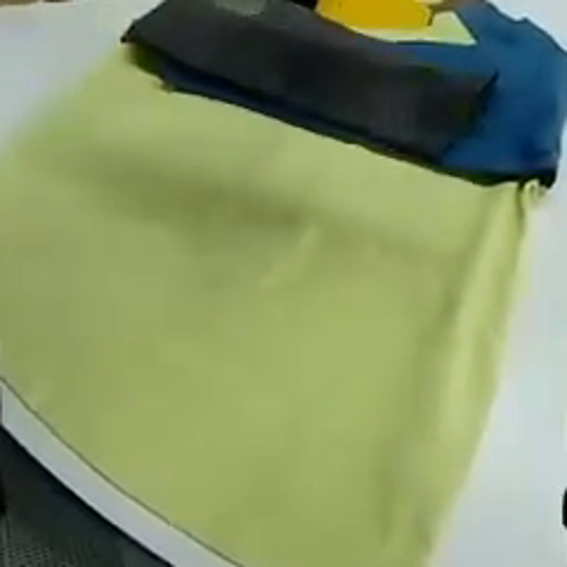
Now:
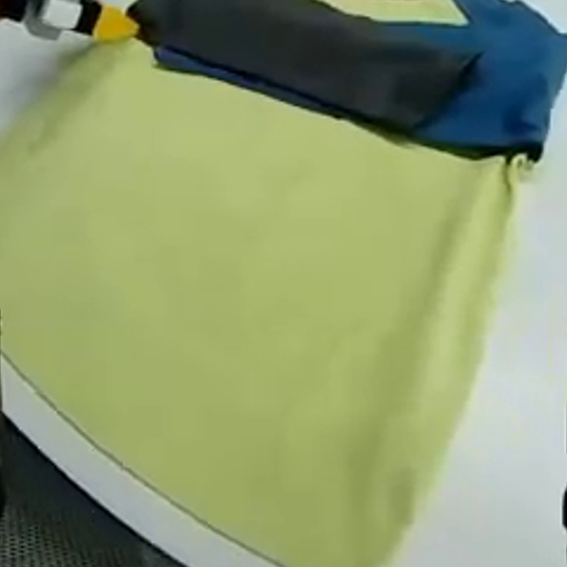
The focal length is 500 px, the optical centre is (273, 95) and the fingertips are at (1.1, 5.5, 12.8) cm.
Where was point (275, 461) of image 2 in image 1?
[291, 491]
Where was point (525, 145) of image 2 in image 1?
[538, 171]
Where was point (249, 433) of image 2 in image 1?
[258, 458]
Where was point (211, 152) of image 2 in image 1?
[220, 174]
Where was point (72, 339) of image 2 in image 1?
[73, 360]
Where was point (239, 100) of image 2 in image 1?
[251, 124]
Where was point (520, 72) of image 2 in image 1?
[531, 94]
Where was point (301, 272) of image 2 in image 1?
[314, 297]
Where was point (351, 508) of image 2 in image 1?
[371, 538]
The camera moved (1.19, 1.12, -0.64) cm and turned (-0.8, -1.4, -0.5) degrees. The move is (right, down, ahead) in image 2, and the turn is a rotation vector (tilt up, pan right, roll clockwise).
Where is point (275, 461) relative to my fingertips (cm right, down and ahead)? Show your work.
In image 1: (291, 491)
Lens distortion: too large to triangulate
Estimated depth ≈ 16.9 cm
Right of the camera ≈ 0.1 cm
Down from the camera ≈ 15.4 cm
From the fingertips = (right, down, depth) - fingertips = (0.1, 15.4, 16.9) - (1.1, 5.5, 12.8) = (-1.0, 9.9, 4.1) cm
Between the fingers? no
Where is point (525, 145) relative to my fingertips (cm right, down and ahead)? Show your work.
In image 1: (538, 171)
Lens distortion: too large to triangulate
Estimated depth ≈ 26.9 cm
Right of the camera ≈ 15.0 cm
Down from the camera ≈ 2.9 cm
From the fingertips = (right, down, depth) - fingertips = (15.0, 2.9, 26.9) - (1.1, 5.5, 12.8) = (13.9, -2.6, 14.1) cm
Between the fingers? no
